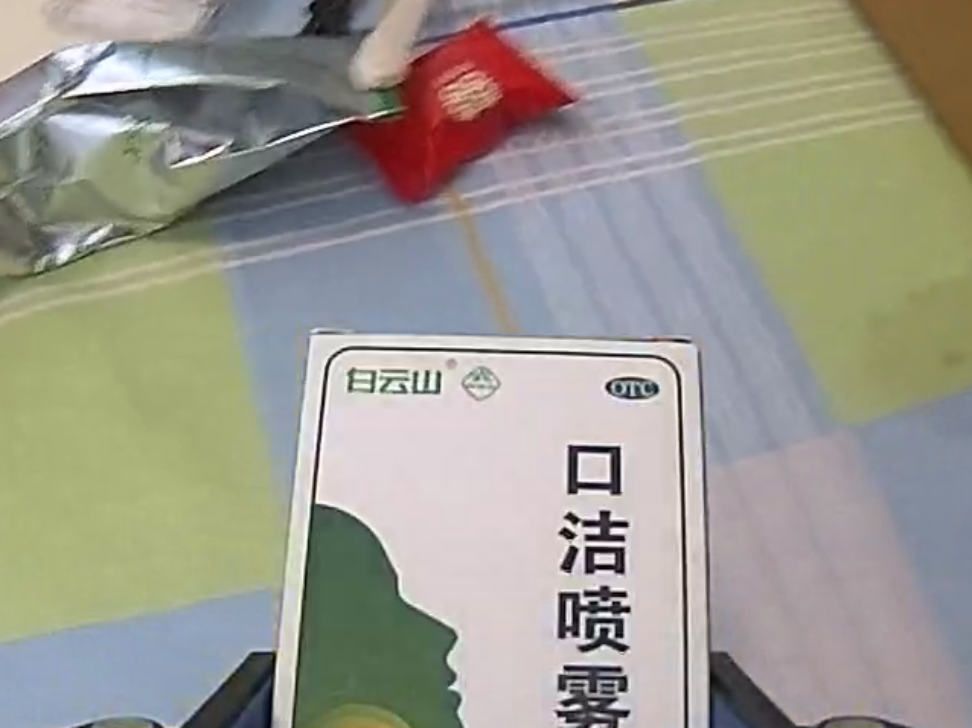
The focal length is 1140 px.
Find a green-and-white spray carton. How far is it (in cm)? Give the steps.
Position in the image: (498, 634)
Edges: (277, 660), (709, 667)
Span in pixels = sqrt((709 - 277)^2 + (667 - 660)^2) = 432 px
True span: about 5.3 cm
Depth = focal length * true span / span in pixels = 1140 * 5.3 / 432 = 14.0 cm
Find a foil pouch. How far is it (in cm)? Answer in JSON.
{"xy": [90, 163], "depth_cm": 29.5}
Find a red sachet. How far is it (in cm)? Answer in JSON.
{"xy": [460, 102], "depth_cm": 32.7}
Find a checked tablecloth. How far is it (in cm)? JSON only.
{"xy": [28, 498], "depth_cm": 28.1}
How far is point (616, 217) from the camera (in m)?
0.332
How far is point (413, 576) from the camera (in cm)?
14.0
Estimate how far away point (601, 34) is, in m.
0.371
